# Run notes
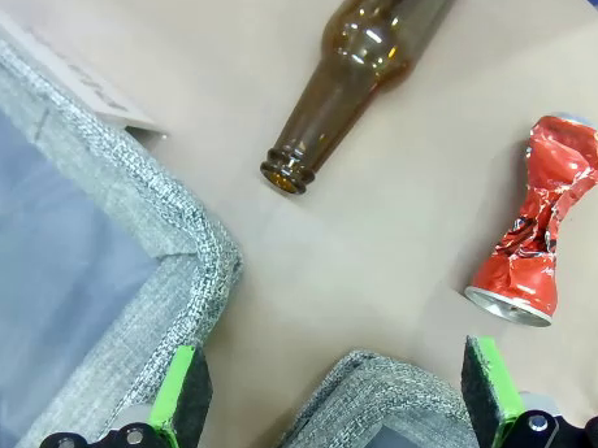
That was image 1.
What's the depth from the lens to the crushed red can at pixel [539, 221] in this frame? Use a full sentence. Measured from the camera, the crushed red can at pixel [539, 221] is 9.3 inches away.
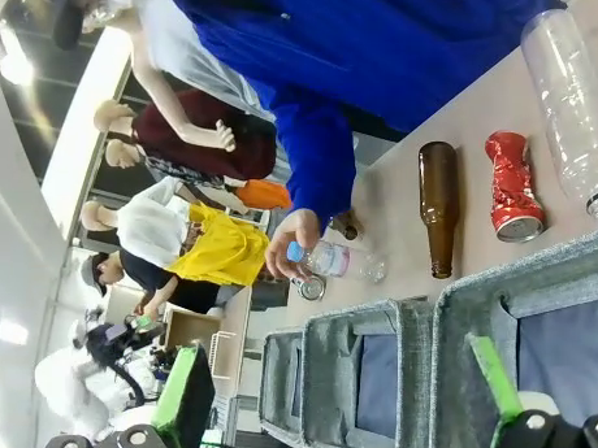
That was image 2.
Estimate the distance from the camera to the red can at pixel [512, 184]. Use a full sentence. The range from the camera to the red can at pixel [512, 184] is 19.1 inches.
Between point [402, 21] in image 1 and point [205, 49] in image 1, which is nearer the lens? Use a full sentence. Of point [205, 49] in image 1 and point [402, 21] in image 1, the one in front from the camera's view is point [402, 21] in image 1.
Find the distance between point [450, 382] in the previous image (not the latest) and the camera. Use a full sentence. Point [450, 382] in the previous image (not the latest) sits 10.2 inches from the camera.
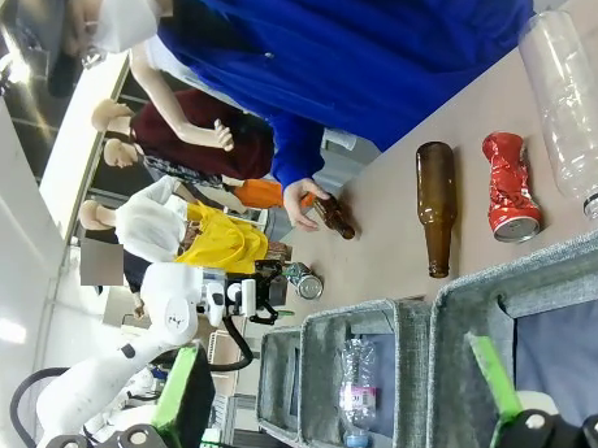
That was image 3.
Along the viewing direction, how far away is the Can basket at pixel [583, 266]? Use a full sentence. The Can basket at pixel [583, 266] has a depth from the camera of 14.6 inches.
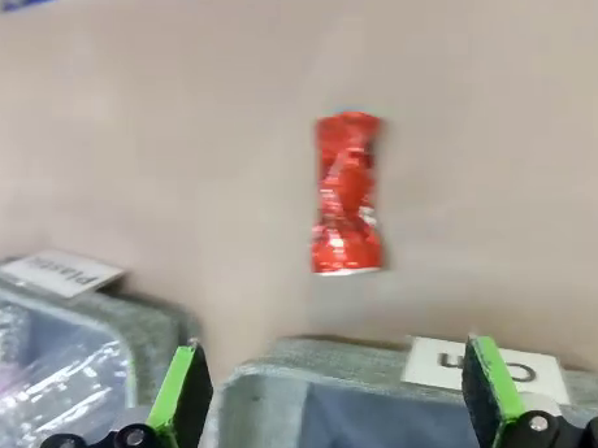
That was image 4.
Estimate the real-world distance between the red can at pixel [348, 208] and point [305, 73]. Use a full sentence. A straight line from the red can at pixel [348, 208] to point [305, 73] would be 5.4 inches long.
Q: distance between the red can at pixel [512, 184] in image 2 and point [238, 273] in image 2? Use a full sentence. The direct distance between the red can at pixel [512, 184] in image 2 and point [238, 273] in image 2 works out to 87.9 inches.
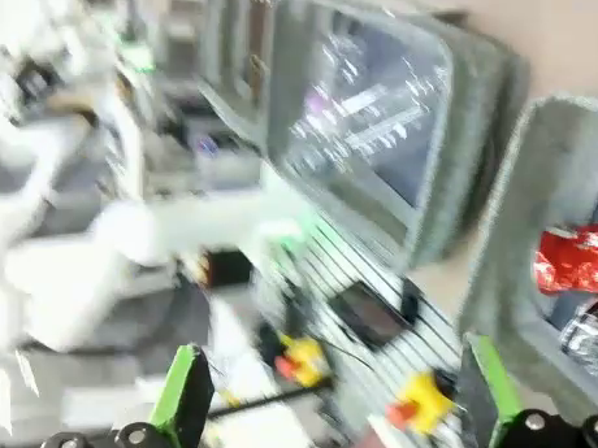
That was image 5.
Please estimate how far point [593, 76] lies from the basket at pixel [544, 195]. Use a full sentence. The actual distance between point [593, 76] and the basket at pixel [544, 195] is close to 4.1 inches.
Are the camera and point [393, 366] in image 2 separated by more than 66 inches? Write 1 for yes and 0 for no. 0
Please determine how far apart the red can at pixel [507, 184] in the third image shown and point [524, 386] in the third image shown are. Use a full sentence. The straight-line distance between the red can at pixel [507, 184] in the third image shown and point [524, 386] in the third image shown is 8.7 inches.
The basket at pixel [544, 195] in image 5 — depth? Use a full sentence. The basket at pixel [544, 195] in image 5 lies at roughly 13.3 inches from the camera.
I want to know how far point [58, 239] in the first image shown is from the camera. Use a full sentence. The distance between the lens and point [58, 239] in the first image shown is 9.5 inches.
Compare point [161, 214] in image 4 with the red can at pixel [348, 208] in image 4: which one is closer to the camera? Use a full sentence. Of the red can at pixel [348, 208] in image 4 and point [161, 214] in image 4, the one nearer the lens is the red can at pixel [348, 208] in image 4.
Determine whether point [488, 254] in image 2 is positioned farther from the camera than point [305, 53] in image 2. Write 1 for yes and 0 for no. 0
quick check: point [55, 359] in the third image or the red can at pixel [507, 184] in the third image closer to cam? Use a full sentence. Of point [55, 359] in the third image and the red can at pixel [507, 184] in the third image, the lower depth value goes to the red can at pixel [507, 184] in the third image.
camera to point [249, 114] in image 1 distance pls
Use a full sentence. The range from the camera to point [249, 114] in image 1 is 10.6 inches.
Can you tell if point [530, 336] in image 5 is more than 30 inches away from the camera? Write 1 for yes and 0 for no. 0
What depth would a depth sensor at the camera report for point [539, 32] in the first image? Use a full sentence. The scene depth at point [539, 32] in the first image is 11.8 inches.
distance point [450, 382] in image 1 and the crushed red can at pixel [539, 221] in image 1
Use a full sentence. Measured in 3D, the distance from point [450, 382] in image 1 to the crushed red can at pixel [539, 221] in image 1 is 4.2 inches.
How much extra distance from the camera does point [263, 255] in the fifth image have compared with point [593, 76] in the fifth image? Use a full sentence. The depth offset of point [263, 255] in the fifth image relative to point [593, 76] in the fifth image is 29.7 inches.
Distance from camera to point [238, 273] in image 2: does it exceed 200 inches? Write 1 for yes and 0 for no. 0
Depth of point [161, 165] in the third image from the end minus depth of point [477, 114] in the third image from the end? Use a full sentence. Point [161, 165] in the third image from the end is farther from the camera than point [477, 114] in the third image from the end by 65.8 inches.
